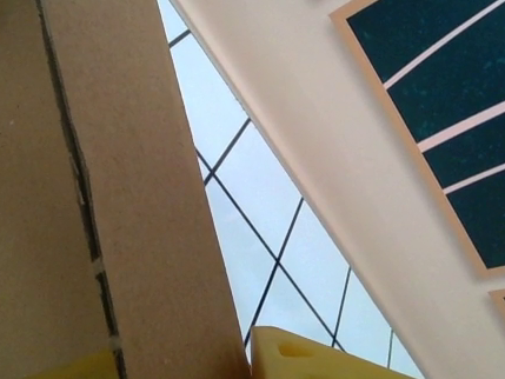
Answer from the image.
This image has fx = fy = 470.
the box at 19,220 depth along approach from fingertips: 1.8 inches
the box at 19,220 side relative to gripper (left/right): left
